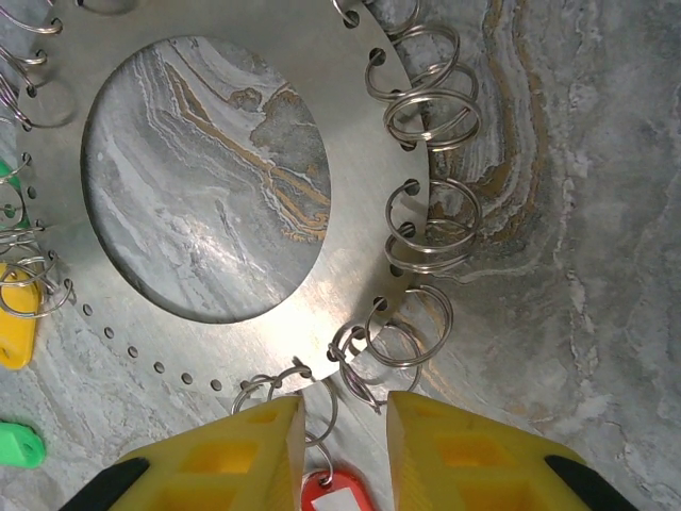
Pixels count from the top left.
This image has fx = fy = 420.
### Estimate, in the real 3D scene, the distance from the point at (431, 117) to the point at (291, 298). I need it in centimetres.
6.6 cm.

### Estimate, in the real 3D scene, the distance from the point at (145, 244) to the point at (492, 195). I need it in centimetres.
11.1 cm.

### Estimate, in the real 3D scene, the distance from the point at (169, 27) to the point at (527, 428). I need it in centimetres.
15.6 cm.

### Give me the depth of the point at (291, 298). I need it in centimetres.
12.9 cm.

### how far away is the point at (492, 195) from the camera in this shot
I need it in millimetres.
108 mm.

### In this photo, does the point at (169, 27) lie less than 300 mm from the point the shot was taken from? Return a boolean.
True

